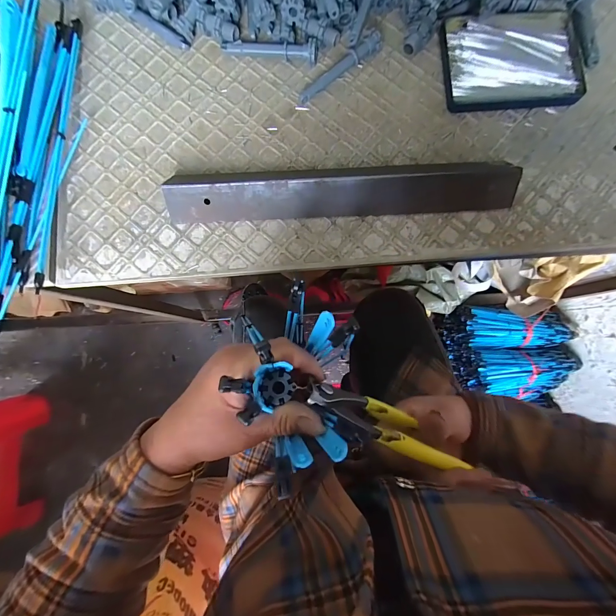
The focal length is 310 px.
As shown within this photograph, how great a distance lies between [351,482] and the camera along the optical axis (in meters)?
0.258

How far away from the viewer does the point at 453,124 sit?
0.974 feet

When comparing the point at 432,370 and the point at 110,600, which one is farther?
the point at 432,370

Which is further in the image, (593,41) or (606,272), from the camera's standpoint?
(606,272)

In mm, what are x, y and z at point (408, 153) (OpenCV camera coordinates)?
(99, -151, 297)

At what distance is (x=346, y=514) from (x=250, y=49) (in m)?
0.410

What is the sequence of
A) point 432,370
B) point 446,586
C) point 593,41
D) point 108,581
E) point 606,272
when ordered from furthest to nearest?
point 606,272
point 432,370
point 593,41
point 108,581
point 446,586

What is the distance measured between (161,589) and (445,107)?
28.37 inches

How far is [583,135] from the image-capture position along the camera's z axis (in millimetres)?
294

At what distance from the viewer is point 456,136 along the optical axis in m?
0.296

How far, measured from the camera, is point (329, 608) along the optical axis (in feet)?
0.521

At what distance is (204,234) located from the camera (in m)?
0.291

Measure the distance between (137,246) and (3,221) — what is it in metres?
0.104

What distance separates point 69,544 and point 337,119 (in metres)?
0.403

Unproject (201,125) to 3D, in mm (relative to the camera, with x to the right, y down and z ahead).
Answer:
(-105, -180, 303)

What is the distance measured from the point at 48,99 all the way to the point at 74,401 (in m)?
1.028

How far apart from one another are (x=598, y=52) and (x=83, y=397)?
1.372m

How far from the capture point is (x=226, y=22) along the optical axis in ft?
0.967

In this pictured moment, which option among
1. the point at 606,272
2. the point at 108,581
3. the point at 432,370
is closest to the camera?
the point at 108,581

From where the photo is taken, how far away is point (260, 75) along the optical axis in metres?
0.308

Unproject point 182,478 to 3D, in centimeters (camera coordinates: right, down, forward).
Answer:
(-9.0, 12.2, 22.2)

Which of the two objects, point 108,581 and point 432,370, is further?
point 432,370

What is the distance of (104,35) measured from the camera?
0.316 m
